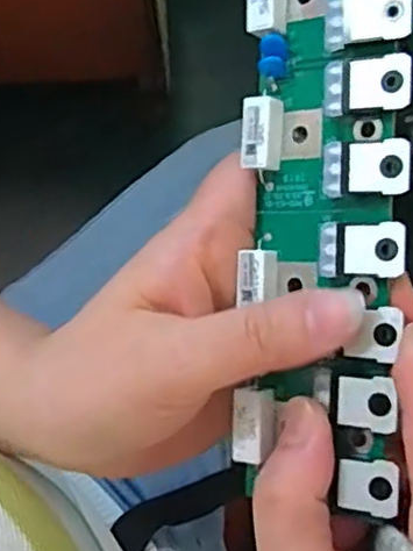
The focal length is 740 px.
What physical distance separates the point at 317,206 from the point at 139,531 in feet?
0.873

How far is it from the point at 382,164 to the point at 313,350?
2.24 inches

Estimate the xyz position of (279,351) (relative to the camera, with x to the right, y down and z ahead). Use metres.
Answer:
(0.020, 0.021, 0.206)

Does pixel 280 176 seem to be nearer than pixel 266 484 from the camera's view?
No

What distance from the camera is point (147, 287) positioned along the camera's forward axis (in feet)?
0.741

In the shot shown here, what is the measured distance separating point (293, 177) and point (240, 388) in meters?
0.069

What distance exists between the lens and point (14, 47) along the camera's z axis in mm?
953

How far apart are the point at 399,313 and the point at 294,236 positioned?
0.043 m

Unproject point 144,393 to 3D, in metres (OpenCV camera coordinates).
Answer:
(-0.017, 0.033, 0.212)

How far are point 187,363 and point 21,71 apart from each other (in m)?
0.894

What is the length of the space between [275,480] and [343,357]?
0.132ft

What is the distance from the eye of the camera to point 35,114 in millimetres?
1093

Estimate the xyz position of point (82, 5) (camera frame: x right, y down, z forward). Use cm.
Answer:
(-14.6, -31.7, 87.0)

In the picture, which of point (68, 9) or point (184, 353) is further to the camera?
point (68, 9)

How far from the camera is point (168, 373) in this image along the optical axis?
209 millimetres

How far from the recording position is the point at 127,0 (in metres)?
0.862

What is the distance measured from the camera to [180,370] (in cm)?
20.8

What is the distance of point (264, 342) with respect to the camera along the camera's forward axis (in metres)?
0.206

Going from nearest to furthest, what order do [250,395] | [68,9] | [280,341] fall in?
[280,341] → [250,395] → [68,9]

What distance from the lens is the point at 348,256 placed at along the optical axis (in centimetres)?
21.5

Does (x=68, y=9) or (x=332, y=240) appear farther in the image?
(x=68, y=9)

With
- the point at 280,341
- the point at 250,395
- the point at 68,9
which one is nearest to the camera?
the point at 280,341

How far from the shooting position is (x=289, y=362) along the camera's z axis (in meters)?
0.209
